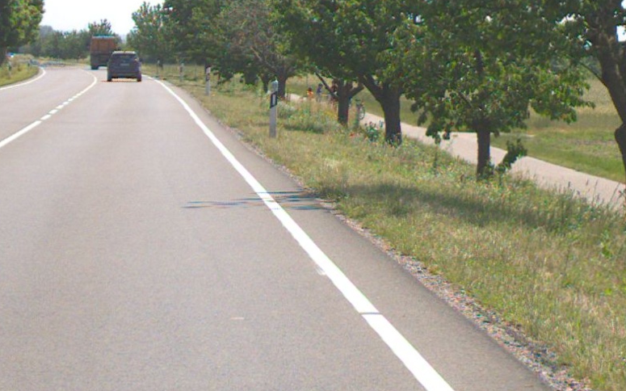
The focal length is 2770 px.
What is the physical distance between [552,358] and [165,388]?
2.44m

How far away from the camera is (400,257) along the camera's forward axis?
811 inches

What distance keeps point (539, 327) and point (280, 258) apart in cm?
504

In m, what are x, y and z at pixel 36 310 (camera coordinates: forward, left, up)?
(16.15, 1.61, -0.67)

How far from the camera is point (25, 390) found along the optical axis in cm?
1255

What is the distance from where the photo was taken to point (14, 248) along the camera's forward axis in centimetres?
2095

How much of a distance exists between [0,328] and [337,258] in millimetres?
5346

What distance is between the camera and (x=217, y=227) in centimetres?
2383

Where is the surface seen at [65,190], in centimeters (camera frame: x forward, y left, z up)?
(2976, 267, 5)

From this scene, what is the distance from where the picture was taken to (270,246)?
21.7 m

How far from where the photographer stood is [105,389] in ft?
41.2

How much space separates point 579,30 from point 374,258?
27.5 ft

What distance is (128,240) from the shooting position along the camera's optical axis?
22.0 metres

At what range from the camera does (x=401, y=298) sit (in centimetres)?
1726

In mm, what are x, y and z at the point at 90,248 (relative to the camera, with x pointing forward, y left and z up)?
(20981, 1686, -398)

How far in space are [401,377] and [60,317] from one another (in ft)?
10.9

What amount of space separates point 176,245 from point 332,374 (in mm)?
8557

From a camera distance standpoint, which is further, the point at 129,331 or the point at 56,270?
the point at 56,270

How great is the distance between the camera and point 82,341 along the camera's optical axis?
14.6 metres
